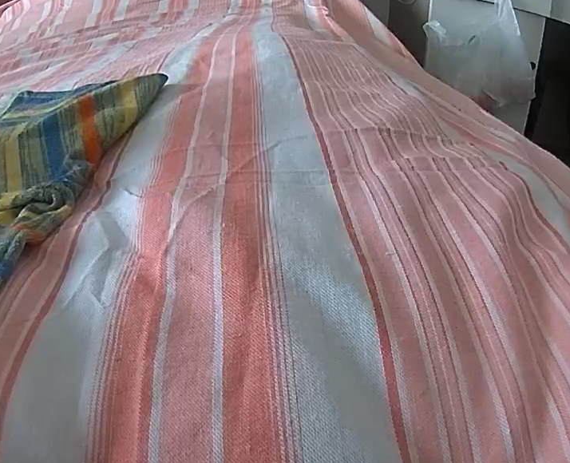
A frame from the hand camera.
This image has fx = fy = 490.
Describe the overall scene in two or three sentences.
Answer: A broad surface, possibly a bed, is covered by a striped cloth in pink, coral and pale grey-white that stretches away from the camera. A crumpled multicoloured cloth lies on it at the left. At the upper right, beyond the edge of the covered surface, there is a whitish translucent bag near some dark and light shapes.
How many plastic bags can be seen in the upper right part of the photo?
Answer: Just one
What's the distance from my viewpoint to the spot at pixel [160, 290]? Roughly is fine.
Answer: 15 centimetres.
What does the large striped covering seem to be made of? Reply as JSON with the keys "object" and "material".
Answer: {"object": "striped covering", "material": "woven fabric"}
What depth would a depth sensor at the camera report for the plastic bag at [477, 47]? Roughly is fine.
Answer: 137 centimetres.
